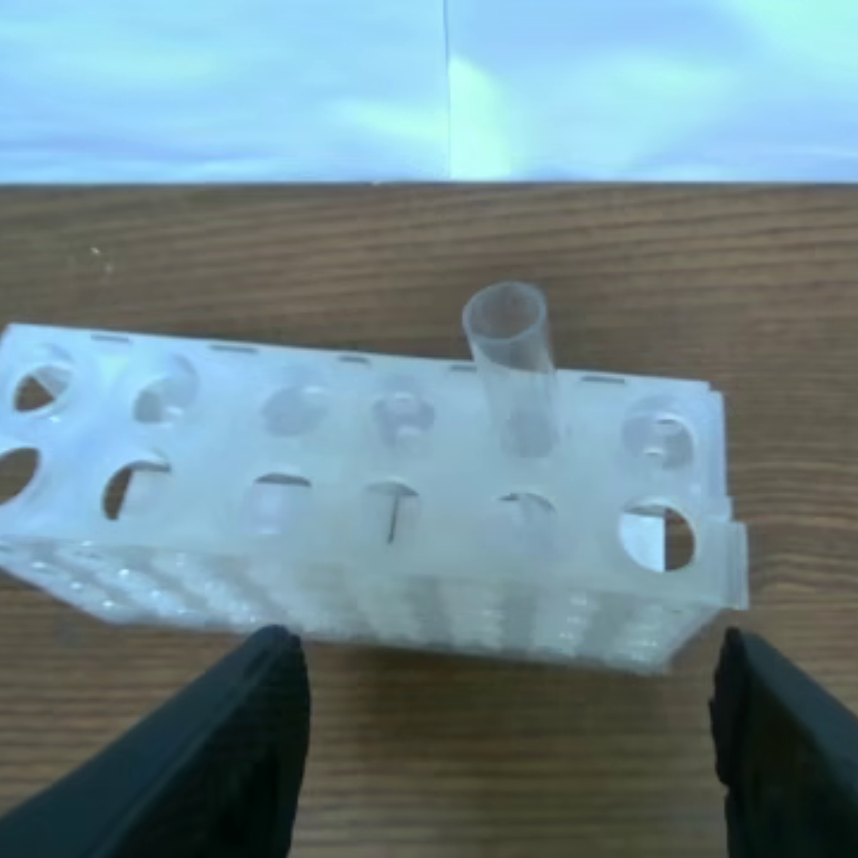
Input: does the gripper need to shift right to line up with the rack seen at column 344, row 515
Output: Nope.
Input: Compute the distance along the gripper's forward axis from the finger tips to the rack. Measure in centimetres.
Output: 7.6 cm.
